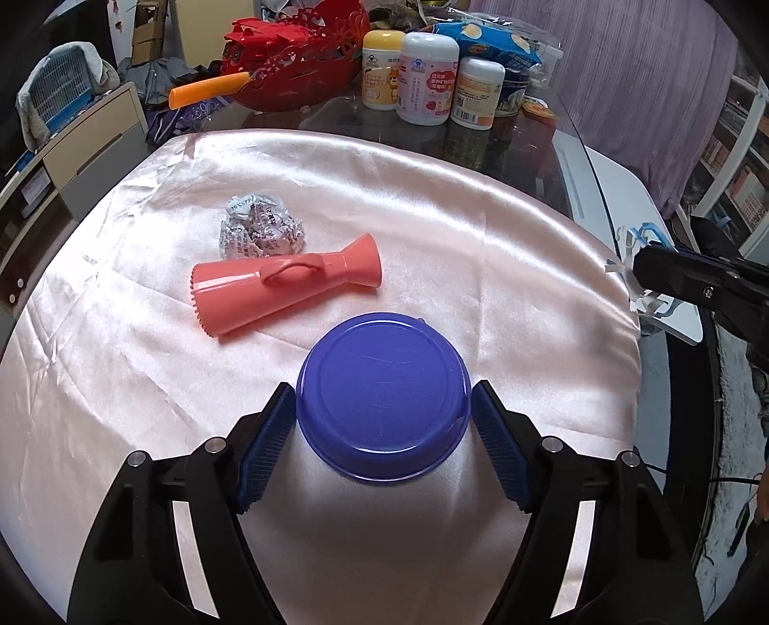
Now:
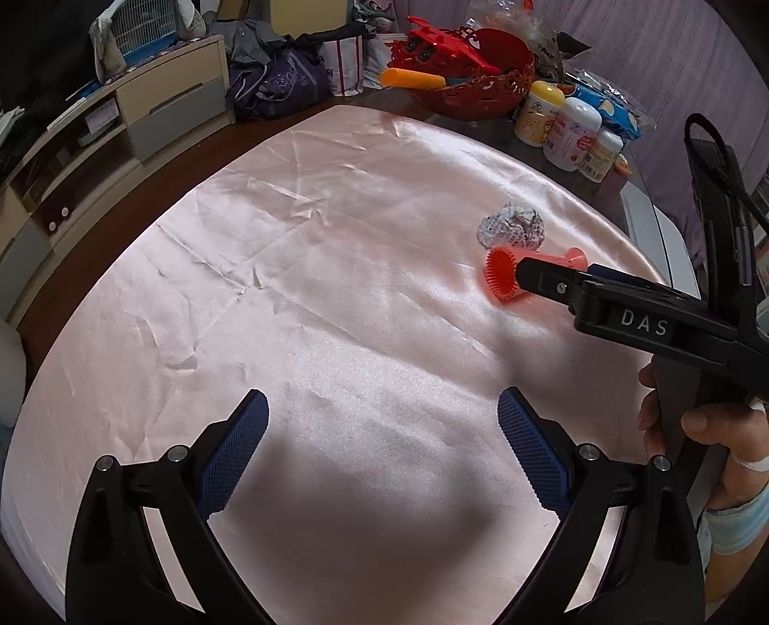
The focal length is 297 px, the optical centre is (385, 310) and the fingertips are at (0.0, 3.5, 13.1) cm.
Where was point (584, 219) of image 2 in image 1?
[417, 180]
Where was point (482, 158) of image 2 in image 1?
[270, 147]
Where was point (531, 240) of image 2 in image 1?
[266, 239]
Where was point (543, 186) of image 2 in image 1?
[344, 152]
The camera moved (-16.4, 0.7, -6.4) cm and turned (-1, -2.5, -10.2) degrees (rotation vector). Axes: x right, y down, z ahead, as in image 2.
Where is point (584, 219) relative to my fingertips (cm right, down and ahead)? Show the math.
Match in image 1: (417, 180)
Lens distortion: too large to triangulate
Estimated depth: about 24.6 cm
Right of the camera: about 20.7 cm
Down from the camera: about -9.3 cm
Offset = (right, down, depth) - fingertips = (20.7, -9.3, 24.6) - (0.0, 3.5, 13.1) = (20.7, -12.8, 11.5) cm
Would closing now pinch that exact spot? no
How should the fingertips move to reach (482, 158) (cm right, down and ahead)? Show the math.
Match in image 1: (270, 147)
Lens distortion: too large to triangulate
Estimated depth: about 27.1 cm
Right of the camera: about 10.3 cm
Down from the camera: about -16.0 cm
Offset = (right, down, depth) - fingertips = (10.3, -16.0, 27.1) - (0.0, 3.5, 13.1) = (10.3, -19.5, 14.0) cm
Would closing now pinch that exact spot? no
